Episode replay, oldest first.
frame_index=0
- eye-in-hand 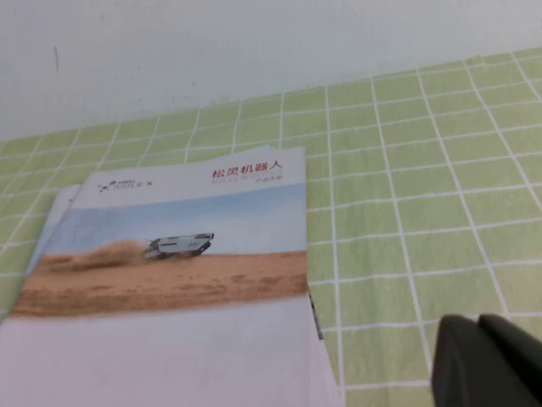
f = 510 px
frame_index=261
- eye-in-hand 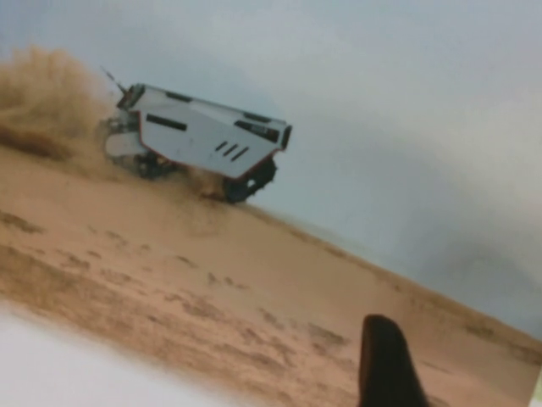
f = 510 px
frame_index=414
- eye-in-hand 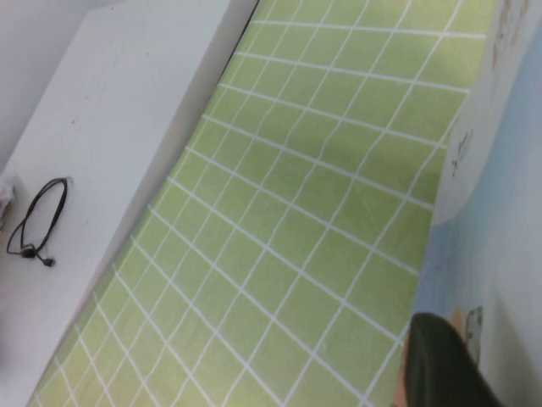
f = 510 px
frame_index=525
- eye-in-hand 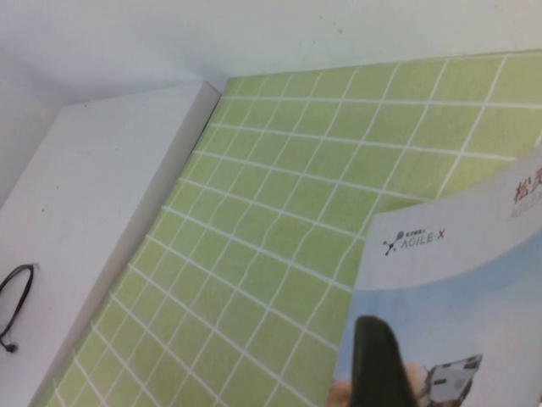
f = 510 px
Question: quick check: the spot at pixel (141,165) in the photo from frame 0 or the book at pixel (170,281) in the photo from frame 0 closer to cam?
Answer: The book at pixel (170,281) in the photo from frame 0, it seems.

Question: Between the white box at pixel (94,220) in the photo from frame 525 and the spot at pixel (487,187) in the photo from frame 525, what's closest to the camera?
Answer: Should be the spot at pixel (487,187) in the photo from frame 525.

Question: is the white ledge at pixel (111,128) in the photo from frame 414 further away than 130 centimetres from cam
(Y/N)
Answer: N

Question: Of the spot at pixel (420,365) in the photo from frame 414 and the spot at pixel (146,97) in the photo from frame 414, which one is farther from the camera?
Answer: The more distant is the spot at pixel (146,97) in the photo from frame 414.

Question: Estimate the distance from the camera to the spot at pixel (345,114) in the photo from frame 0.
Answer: Roughly 52.2 centimetres from the viewpoint.

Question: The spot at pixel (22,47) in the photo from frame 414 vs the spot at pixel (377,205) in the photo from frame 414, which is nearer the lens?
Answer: The nearer one is the spot at pixel (377,205) in the photo from frame 414.

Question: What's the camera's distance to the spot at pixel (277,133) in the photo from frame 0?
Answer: 52.0 centimetres or so.

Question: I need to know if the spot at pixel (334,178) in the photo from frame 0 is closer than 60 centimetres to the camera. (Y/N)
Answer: Y

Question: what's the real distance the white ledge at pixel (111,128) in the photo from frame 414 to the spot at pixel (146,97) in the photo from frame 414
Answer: My estimate is 8.3 centimetres.

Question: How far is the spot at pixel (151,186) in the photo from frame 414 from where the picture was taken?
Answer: Around 63.4 centimetres.

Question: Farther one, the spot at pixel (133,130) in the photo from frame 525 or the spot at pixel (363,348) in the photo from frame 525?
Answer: The spot at pixel (133,130) in the photo from frame 525 is further.

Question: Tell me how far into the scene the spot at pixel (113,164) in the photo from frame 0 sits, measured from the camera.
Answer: Depth: 54.2 centimetres.

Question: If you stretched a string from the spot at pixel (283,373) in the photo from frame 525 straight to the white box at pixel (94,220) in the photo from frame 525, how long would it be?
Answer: Close to 48.5 centimetres.

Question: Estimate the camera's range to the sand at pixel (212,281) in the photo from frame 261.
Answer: Close to 14.8 centimetres.

